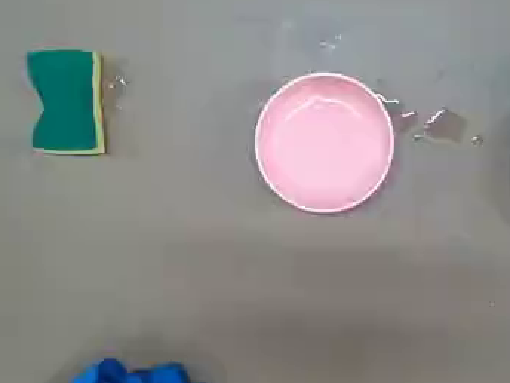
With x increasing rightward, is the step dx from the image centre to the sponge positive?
no
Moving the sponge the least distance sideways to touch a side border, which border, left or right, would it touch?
left
